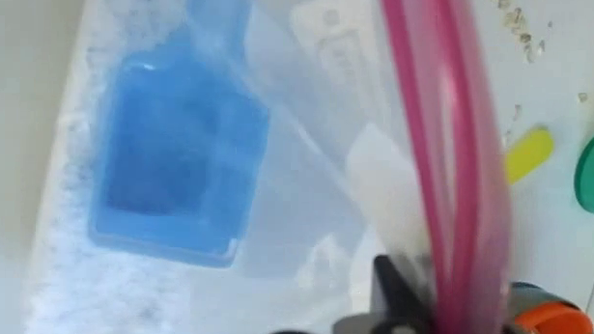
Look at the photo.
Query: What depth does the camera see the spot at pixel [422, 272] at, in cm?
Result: 14.9cm
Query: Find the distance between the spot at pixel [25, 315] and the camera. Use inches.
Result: 14.1in
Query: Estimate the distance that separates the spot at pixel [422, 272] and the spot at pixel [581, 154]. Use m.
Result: 0.418m
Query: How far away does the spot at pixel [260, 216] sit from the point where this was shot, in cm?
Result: 39.4cm
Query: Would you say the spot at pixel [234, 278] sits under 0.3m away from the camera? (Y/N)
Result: N
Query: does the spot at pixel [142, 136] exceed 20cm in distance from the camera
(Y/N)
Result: Y
